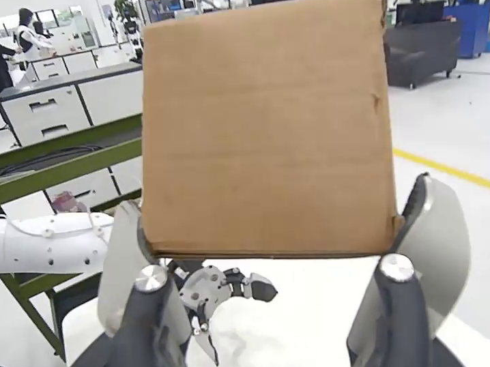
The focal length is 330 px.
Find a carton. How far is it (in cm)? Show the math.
Pixel: (263, 125)
Opposite edges: (254, 7), (274, 258)
Apparent size = √((274 - 254)² + (258 - 7)²) = 252 px
True size ≈ 7.8 cm
Distance from the camera = focal length · true size / apparent size = 330 · 7.8 / 252 = 10.2 cm
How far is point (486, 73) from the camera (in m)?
3.742
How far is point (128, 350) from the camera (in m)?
0.069
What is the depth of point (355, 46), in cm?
9.6
